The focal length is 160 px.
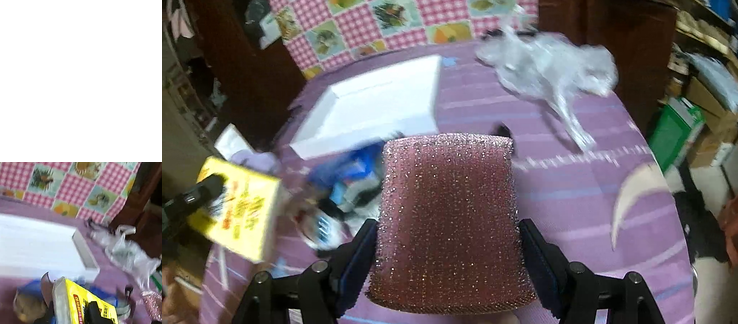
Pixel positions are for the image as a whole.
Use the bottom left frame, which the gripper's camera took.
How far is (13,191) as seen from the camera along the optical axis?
0.55m

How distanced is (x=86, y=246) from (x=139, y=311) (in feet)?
0.76

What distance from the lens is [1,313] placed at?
213 mm

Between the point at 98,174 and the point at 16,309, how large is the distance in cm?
54.7

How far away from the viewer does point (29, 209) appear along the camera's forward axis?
22.40 inches

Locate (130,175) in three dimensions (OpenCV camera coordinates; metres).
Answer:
(0.211, -0.295, 0.598)

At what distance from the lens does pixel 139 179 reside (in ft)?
2.18

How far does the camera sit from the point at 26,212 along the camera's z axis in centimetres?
53.5

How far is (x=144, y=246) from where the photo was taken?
3.012 feet

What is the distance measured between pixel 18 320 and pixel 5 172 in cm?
51.5

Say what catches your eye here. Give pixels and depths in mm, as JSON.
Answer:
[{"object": "white tray", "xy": [29, 248], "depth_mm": 382}, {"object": "yellow tissue pack", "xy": [84, 323], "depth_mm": 99}]

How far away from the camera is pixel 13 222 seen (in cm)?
41.3

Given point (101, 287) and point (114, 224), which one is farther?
point (114, 224)

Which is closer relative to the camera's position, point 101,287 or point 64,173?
point 101,287

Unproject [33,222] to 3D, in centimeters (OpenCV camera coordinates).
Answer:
(-13.8, -6.4, 43.7)

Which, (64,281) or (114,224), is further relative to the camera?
(114,224)

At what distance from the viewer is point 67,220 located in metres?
0.62

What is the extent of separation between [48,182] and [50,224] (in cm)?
20.7
